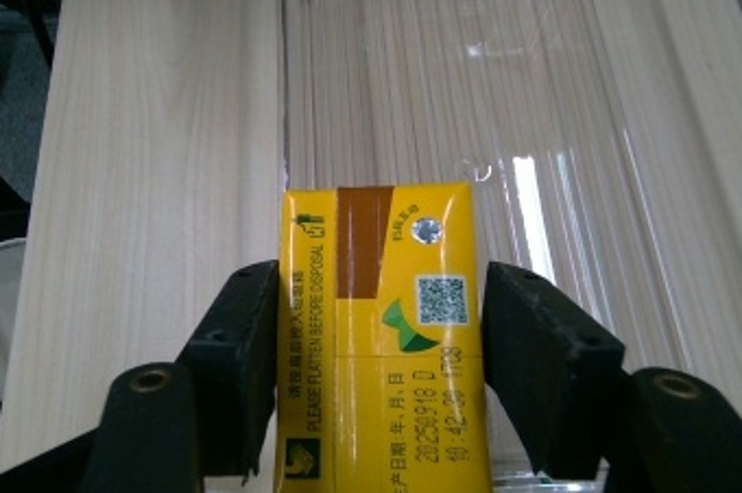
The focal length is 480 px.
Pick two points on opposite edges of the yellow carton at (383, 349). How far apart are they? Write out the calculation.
Actual size ≈ 3.3 cm
Endpoints: (278, 349), (481, 349)
Apparent size = 481 − 278 = 203 px
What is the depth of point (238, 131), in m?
0.24
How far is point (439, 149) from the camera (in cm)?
23.0
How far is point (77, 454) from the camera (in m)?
0.06
